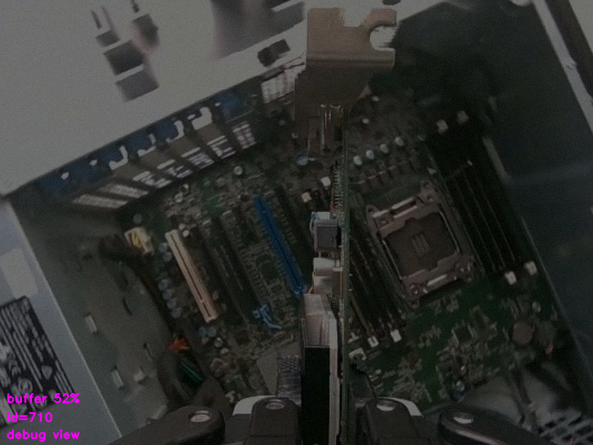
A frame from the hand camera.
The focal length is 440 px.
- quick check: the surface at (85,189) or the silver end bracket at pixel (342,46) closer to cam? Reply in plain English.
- It's the silver end bracket at pixel (342,46).
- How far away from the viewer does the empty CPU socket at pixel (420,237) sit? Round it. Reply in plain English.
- Close to 0.40 m.
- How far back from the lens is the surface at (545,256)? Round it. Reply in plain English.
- Roughly 0.38 m.
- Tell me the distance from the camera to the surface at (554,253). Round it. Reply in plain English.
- The depth is 0.37 m.
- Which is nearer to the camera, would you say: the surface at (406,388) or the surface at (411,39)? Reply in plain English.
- That's the surface at (411,39).
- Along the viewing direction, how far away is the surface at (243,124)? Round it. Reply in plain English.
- It's about 0.31 m away.
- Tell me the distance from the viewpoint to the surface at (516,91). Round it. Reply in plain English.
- 0.32 m or so.
